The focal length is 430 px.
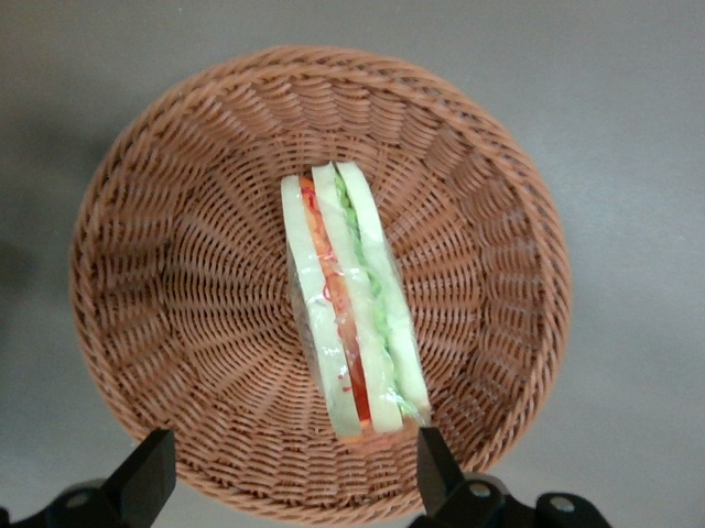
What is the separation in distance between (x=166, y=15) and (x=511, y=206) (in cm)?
23.9

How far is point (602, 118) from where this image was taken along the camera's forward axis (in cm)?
26.9

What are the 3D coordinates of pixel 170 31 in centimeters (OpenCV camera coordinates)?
(-11.6, -14.9, 26.5)

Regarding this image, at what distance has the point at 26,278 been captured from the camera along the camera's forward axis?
0.306 meters

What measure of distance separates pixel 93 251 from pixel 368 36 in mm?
208

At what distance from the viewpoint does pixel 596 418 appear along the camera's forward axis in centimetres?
31.8

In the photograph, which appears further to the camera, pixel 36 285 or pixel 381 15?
pixel 36 285

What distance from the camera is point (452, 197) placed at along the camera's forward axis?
0.891 feet

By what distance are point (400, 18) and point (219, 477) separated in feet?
1.042

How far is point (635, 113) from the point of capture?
0.267 m

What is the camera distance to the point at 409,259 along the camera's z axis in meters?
0.274

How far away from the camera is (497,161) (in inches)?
8.70

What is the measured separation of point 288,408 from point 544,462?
202 millimetres

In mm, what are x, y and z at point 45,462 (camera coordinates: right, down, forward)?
(-250, 156, 343)

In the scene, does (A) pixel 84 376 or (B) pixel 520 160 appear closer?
(B) pixel 520 160

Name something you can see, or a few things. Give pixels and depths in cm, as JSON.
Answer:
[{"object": "sandwich", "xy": [353, 308], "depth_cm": 20.0}, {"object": "basket", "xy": [165, 275], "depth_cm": 29.0}]

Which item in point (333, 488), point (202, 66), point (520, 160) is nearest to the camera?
point (520, 160)

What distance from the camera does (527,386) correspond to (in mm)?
250
